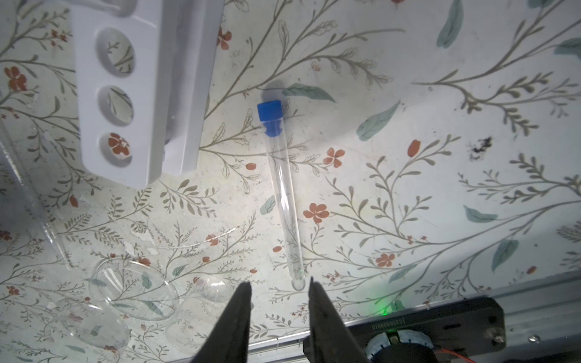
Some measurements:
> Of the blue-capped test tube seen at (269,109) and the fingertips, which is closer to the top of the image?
the blue-capped test tube seen at (269,109)
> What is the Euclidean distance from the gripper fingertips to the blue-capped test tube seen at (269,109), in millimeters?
95 mm
